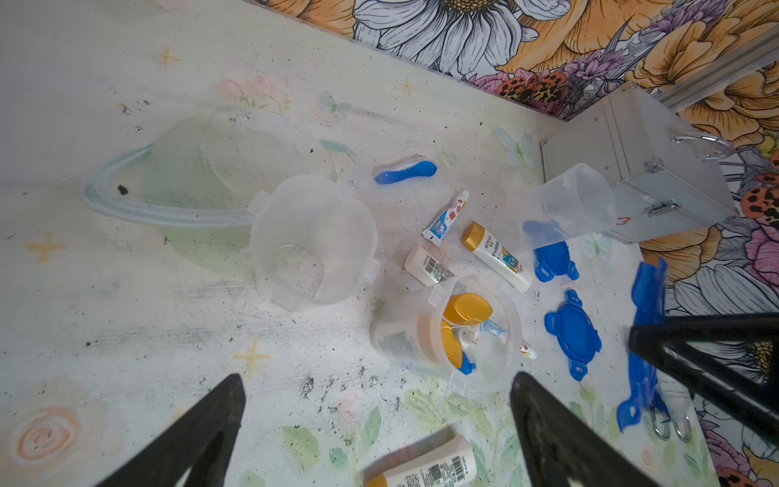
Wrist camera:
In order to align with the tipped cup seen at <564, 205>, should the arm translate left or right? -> right
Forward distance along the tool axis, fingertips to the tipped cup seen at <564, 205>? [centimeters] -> 24.2 cm
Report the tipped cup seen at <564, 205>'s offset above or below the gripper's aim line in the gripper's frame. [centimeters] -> down by 2.9 cm
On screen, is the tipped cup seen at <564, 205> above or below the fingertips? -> above
